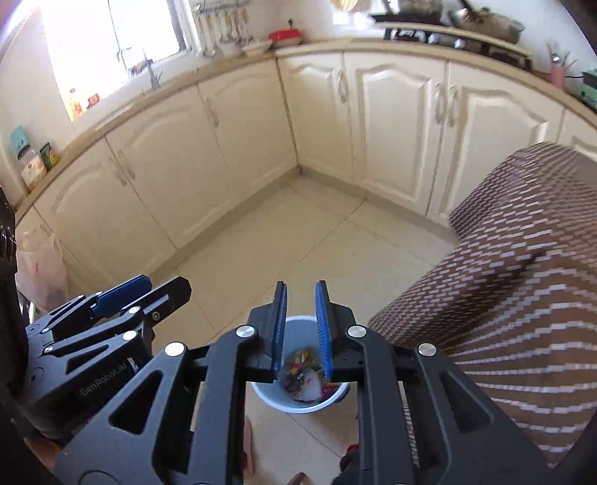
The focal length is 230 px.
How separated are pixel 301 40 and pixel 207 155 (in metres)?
1.206

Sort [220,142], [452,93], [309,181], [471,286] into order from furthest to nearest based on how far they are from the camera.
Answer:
[309,181]
[220,142]
[452,93]
[471,286]

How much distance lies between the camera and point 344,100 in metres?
0.842

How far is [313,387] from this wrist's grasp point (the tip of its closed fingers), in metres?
0.615

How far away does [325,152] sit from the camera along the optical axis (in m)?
1.145

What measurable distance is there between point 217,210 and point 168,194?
0.284 m

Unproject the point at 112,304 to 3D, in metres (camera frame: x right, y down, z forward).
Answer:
(-0.142, 0.056, 0.124)

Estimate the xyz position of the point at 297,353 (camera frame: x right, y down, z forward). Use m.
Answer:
(-0.008, 0.389, 0.656)

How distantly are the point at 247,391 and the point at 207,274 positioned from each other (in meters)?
0.575

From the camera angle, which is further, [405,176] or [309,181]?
[309,181]

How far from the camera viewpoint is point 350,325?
0.084 meters

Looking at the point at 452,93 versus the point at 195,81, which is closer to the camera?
the point at 452,93

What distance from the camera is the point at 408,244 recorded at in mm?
935

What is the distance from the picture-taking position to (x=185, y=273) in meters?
1.044

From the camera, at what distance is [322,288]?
112 millimetres

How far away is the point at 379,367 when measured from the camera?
58 mm

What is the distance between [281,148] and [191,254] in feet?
2.474

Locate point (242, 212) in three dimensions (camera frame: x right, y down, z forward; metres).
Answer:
(-0.320, -0.097, 1.240)

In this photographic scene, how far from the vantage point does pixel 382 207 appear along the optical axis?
3.665ft

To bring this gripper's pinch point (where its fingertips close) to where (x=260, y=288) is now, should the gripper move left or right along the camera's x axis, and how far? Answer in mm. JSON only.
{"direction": "left", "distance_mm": 167}

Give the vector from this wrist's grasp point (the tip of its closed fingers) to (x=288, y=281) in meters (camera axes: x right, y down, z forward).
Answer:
(-0.048, 0.172, 0.798)

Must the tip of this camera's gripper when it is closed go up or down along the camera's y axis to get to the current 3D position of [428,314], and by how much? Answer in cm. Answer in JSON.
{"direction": "down", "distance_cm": 6.0}

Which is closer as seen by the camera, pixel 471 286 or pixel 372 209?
pixel 471 286

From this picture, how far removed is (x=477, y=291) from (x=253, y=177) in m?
1.161

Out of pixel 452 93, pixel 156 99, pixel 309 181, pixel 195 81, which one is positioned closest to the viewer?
pixel 452 93

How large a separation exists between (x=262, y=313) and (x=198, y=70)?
156.0cm

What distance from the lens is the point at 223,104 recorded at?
2.853 ft
